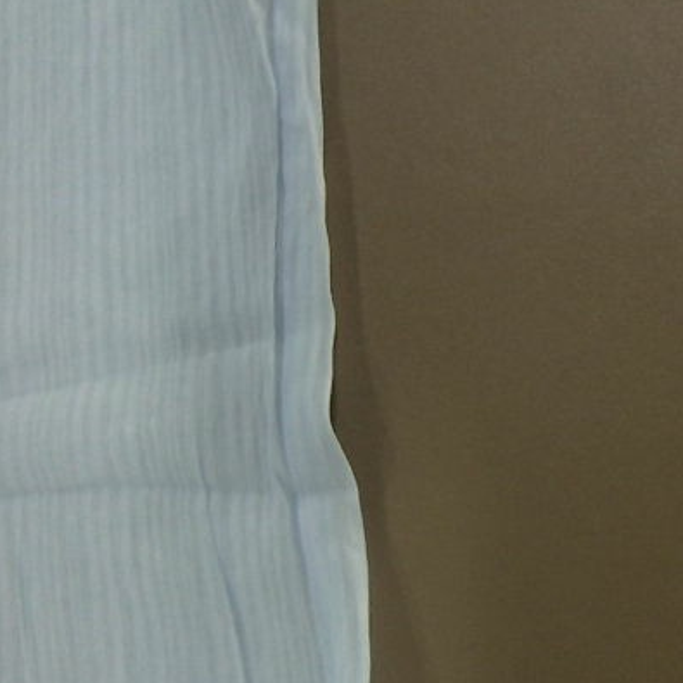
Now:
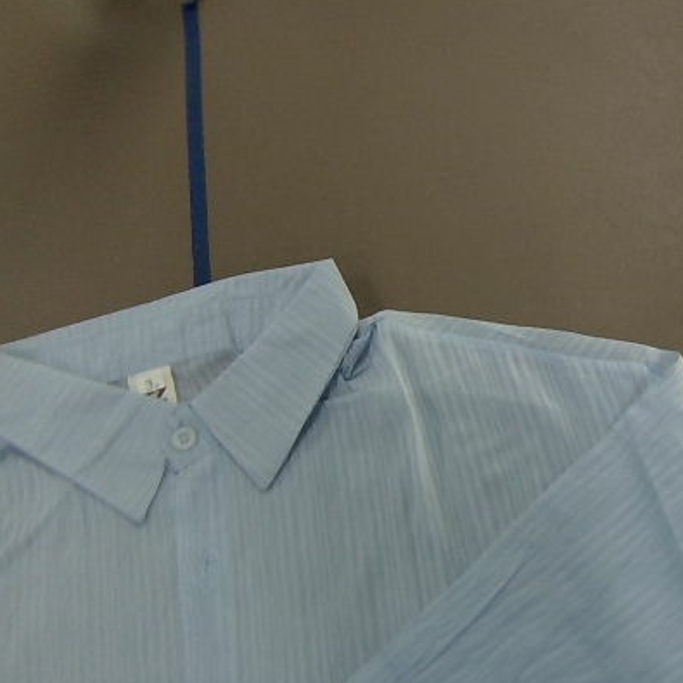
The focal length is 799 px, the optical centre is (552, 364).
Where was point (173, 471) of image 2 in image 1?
out of view
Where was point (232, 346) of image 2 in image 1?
out of view
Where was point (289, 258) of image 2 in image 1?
out of view
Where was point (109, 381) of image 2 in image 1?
out of view
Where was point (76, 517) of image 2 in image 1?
out of view
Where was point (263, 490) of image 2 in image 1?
out of view
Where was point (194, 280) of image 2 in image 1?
out of view
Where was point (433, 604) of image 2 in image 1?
out of view
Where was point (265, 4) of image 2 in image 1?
out of view
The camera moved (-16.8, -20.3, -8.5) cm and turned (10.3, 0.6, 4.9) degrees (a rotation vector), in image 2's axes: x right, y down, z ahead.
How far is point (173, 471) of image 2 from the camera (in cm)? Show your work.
Same point in image 1: out of view, so can't triangulate
Depth by eye ≈ 39.9 cm
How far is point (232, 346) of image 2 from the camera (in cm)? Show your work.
Same point in image 1: out of view, so can't triangulate
Depth by eye ≈ 42.4 cm
